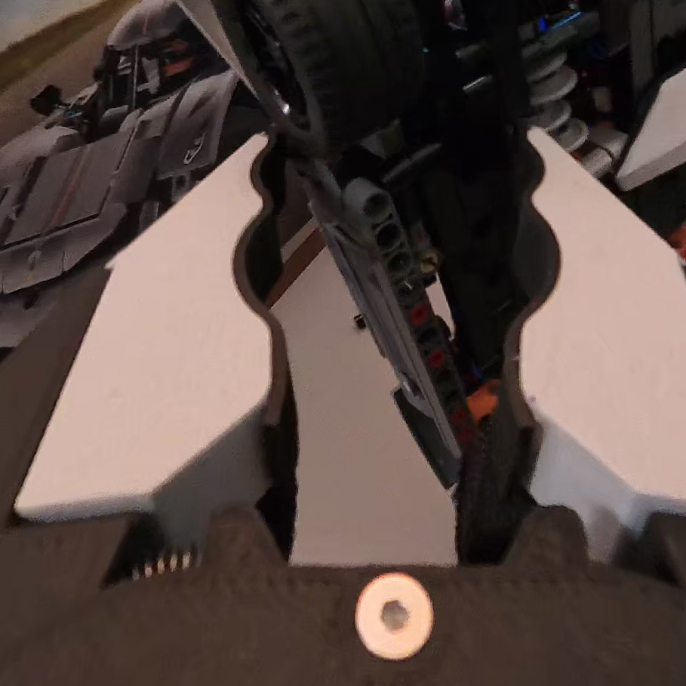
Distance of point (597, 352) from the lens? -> About 7.7 cm
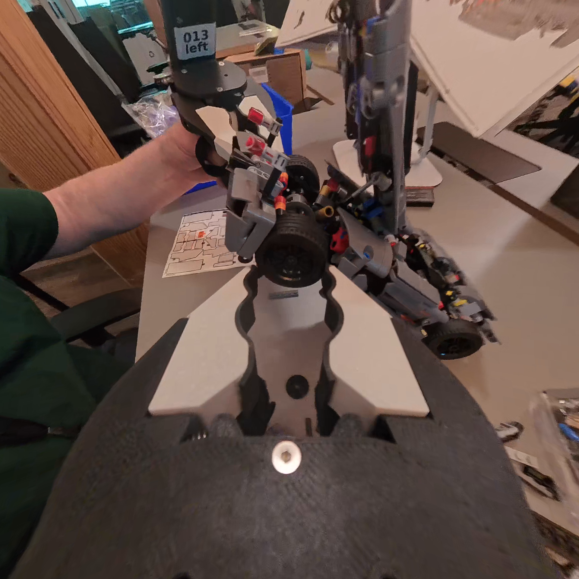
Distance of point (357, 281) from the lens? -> About 15.8 cm
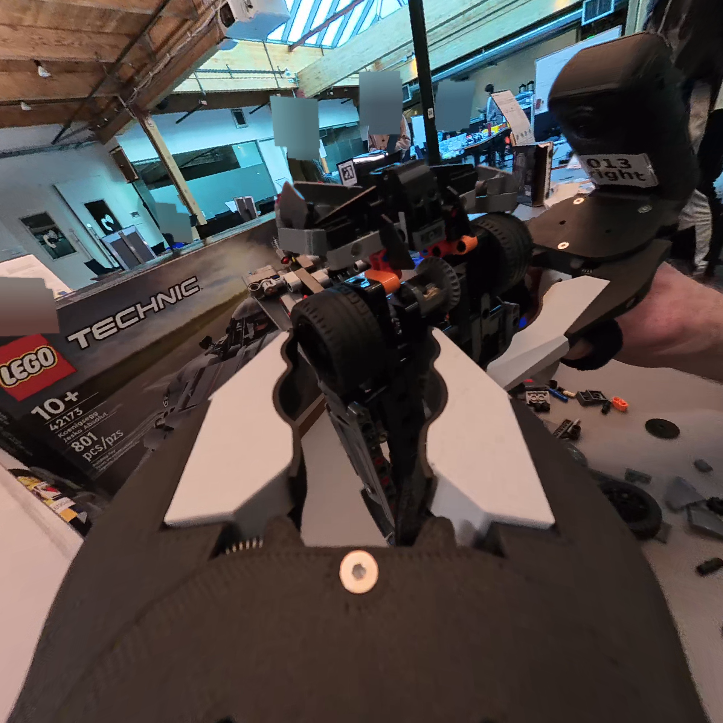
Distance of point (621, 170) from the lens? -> About 17.4 cm
